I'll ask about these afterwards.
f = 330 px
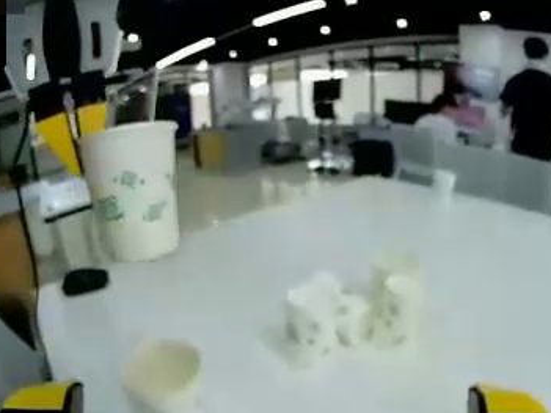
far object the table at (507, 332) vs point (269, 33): point (269, 33)
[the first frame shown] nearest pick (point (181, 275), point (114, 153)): point (114, 153)
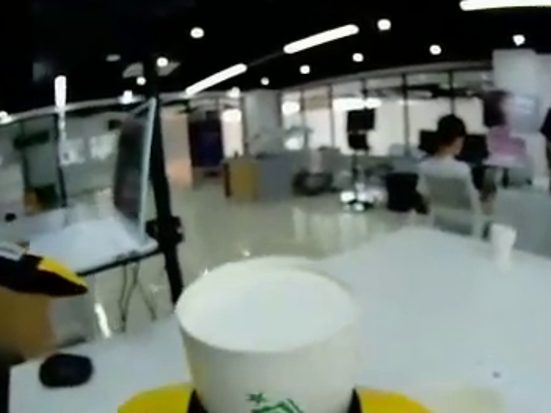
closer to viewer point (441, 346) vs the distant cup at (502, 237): point (441, 346)
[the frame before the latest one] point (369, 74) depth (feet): 20
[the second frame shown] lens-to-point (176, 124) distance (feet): 22
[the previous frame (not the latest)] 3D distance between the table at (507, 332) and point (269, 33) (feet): 24
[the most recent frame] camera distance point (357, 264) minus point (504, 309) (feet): 1
